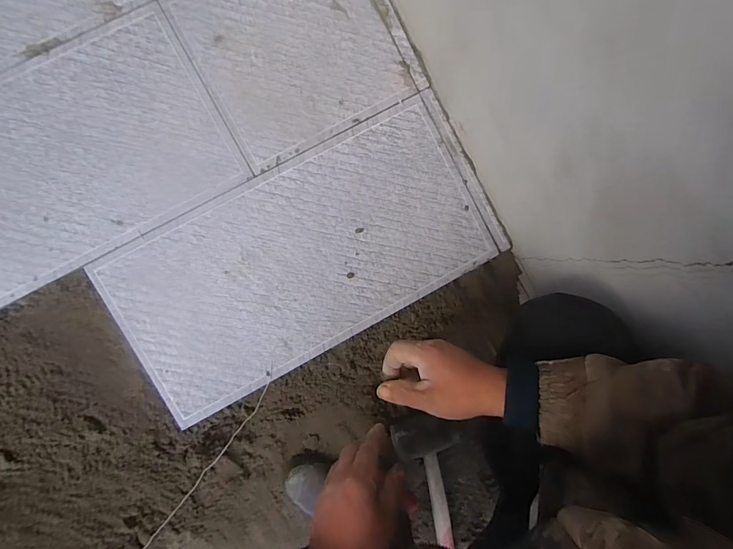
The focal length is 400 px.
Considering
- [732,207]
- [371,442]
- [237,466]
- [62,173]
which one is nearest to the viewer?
[732,207]

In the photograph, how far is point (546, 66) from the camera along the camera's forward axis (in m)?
0.413

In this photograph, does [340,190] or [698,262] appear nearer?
[698,262]

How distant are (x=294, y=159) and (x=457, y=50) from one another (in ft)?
0.931

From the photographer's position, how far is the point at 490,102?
0.532 m

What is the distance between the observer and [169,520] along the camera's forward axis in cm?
76.7

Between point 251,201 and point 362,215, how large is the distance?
0.181 meters

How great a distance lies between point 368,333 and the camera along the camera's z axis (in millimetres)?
674

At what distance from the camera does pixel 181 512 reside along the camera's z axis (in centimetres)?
75.8

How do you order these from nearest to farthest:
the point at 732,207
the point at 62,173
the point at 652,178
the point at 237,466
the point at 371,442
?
the point at 732,207, the point at 652,178, the point at 371,442, the point at 62,173, the point at 237,466

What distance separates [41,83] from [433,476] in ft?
3.028

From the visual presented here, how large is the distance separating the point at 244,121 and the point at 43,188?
318mm

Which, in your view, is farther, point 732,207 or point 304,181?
point 304,181

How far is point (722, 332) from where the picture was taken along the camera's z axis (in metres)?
0.363

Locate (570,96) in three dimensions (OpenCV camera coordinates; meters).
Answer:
(0.205, -0.179, 0.403)

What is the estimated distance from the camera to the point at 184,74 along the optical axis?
0.621 m

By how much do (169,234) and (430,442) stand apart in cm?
58.0

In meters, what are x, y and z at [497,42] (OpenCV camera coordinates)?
(0.149, -0.265, 0.458)

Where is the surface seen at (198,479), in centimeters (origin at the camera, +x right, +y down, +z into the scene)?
(-30.7, 37.5, 73.4)

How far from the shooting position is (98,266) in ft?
2.039

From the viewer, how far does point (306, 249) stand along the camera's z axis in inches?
25.71

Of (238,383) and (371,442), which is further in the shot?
(238,383)

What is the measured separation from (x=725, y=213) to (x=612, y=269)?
165mm
